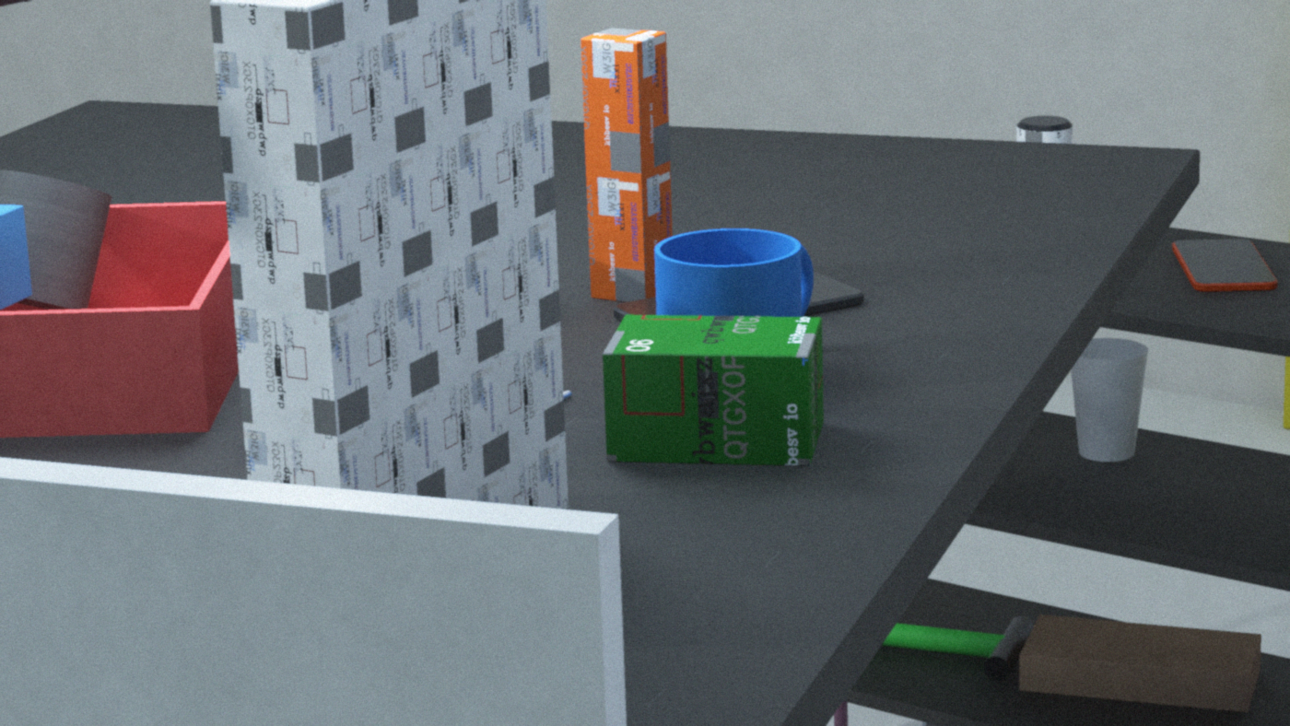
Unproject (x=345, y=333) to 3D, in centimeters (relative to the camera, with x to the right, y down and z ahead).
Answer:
(-13.8, -1.3, 132.3)

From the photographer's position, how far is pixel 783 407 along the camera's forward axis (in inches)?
62.07

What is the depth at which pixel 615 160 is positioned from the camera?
1.885 m

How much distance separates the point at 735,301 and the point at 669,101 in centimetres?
326.9

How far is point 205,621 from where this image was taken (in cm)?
105.0

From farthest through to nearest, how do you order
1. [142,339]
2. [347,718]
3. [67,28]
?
[67,28] > [142,339] > [347,718]

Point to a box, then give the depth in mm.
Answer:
(714, 390), 1580 mm

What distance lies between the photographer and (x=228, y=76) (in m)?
1.299

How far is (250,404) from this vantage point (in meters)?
1.347

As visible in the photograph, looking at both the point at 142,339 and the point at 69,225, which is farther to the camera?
the point at 69,225

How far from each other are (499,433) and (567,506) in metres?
0.087

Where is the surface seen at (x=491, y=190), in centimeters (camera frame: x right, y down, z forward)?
(-7.6, -8.6, 142.1)

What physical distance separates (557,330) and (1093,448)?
4.740 feet

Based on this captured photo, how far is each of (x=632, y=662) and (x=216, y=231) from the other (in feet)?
2.223

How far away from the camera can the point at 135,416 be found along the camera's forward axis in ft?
5.501

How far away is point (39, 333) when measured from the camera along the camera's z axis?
166.2 cm

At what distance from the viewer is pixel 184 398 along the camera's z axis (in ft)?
5.489
